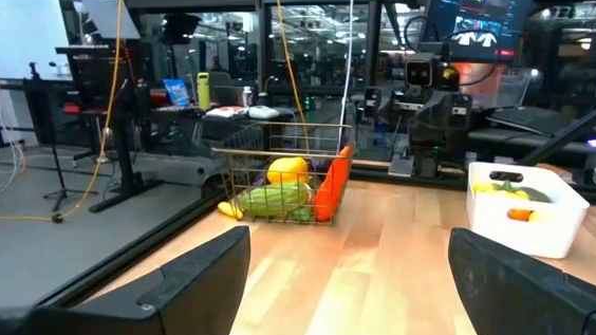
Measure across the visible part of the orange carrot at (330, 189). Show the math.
Physical size ≈ 13.2 cm
Edge pixels: (320, 221), (345, 145)
Size in pixels = √((345 - 320)² + (221 - 145)²) = 80 px
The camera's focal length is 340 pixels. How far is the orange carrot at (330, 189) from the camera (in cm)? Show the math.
Distance = focal length × physical size / size in pixels = 340 × 13.2 / 80 = 56.1 cm
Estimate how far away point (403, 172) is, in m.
0.764
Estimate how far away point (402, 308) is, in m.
0.370
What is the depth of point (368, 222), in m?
0.570
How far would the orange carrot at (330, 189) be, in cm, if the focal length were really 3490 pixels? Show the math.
Distance = focal length × physical size / size in pixels = 3490 × 13.2 / 80 = 575.9 cm
